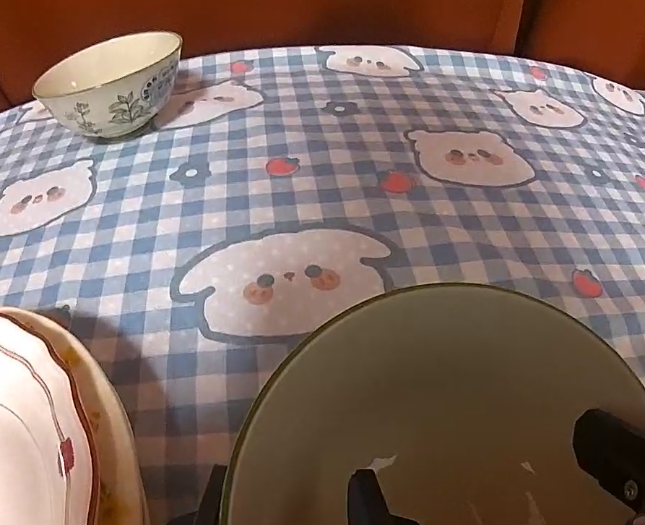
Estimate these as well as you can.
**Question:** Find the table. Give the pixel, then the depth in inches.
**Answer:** (x=360, y=185), 11.4 inches

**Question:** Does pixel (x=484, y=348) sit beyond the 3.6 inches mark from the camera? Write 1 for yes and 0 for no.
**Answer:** 1

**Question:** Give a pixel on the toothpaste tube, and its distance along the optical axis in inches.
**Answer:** I can't find the toothpaste tube in this picture.

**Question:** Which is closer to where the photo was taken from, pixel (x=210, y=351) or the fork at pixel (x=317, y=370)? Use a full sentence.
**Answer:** I can't spot any fork.

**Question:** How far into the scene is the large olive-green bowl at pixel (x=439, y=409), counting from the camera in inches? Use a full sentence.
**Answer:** The large olive-green bowl at pixel (x=439, y=409) sits 4.6 inches from the camera.

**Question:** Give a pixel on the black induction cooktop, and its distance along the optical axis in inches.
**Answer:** I don't see any black induction cooktop in this image.

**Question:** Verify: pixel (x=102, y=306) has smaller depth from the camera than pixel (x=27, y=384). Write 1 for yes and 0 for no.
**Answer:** 0

